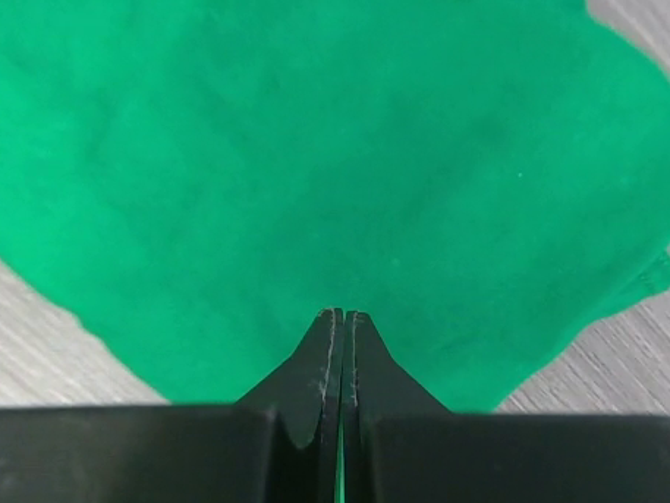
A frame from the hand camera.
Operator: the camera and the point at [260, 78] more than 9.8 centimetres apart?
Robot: yes
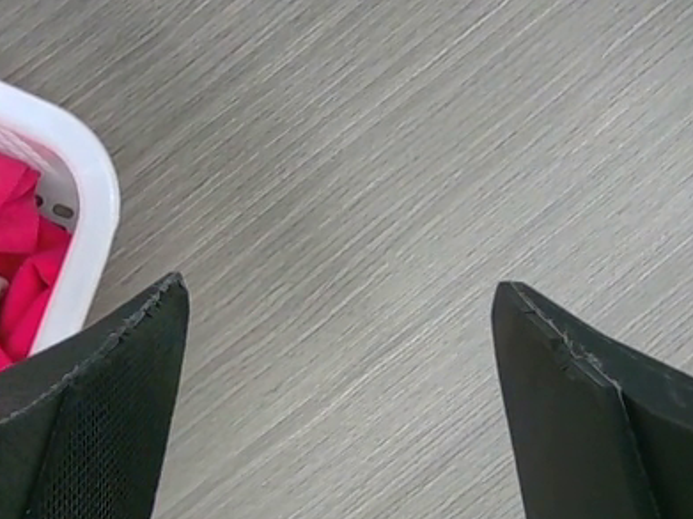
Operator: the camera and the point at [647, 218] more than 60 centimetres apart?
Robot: no
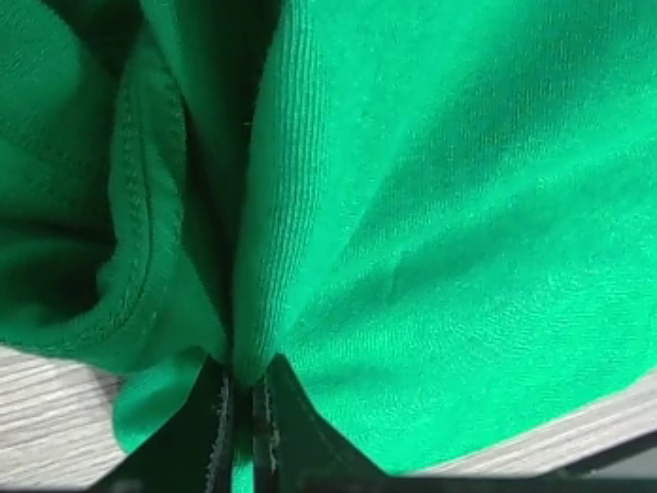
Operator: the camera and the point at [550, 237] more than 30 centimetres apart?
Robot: no
